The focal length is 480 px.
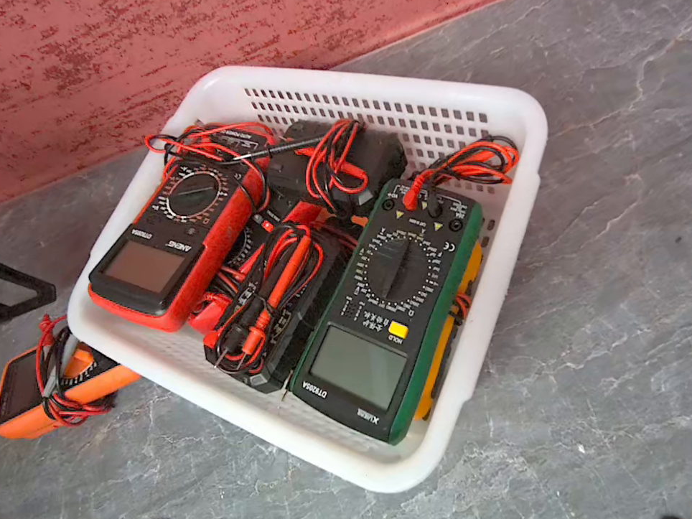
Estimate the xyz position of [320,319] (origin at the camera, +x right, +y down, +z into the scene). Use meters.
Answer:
(-0.017, 0.042, 0.365)

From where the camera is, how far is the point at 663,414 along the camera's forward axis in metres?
0.300

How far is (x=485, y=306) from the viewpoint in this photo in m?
0.275

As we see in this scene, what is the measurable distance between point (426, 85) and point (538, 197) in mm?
134

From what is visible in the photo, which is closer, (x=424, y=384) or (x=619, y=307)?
(x=424, y=384)

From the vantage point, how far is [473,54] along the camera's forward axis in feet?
1.651

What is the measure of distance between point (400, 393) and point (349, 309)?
0.067 m

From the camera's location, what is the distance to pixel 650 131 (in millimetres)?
384

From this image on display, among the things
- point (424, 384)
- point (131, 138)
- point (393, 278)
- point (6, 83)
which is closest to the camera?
point (424, 384)

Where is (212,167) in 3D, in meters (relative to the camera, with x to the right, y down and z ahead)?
(-0.113, -0.074, 0.445)

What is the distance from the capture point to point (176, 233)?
419 mm

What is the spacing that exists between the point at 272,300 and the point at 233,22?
36.0 cm

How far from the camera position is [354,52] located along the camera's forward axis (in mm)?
607

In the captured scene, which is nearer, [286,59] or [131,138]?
[286,59]

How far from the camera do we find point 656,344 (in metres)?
0.319

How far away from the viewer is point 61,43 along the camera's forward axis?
0.587m

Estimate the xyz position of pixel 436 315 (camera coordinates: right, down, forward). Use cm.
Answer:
(6.3, 3.6, 32.1)

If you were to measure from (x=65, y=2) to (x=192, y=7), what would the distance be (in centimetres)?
12.4

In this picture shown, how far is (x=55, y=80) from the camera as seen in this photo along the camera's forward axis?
2.063ft

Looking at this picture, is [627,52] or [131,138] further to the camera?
[131,138]

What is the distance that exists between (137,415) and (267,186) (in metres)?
0.248

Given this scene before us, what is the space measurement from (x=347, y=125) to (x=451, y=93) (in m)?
0.089

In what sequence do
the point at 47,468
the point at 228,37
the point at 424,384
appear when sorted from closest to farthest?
the point at 424,384, the point at 47,468, the point at 228,37
